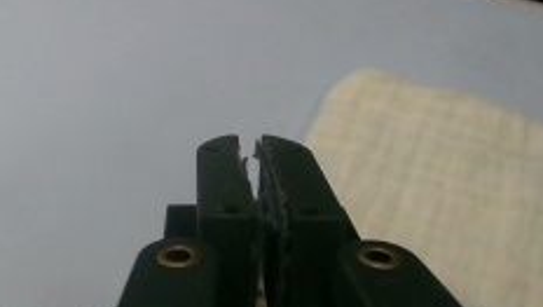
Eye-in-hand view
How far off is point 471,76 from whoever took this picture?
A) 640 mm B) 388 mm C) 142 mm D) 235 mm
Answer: D) 235 mm
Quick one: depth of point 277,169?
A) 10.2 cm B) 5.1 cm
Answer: A) 10.2 cm
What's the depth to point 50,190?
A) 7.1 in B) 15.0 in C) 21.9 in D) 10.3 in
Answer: A) 7.1 in
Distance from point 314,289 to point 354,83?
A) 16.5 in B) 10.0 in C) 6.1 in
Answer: C) 6.1 in
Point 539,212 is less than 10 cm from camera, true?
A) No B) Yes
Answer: A) No
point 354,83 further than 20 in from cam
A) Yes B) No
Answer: B) No
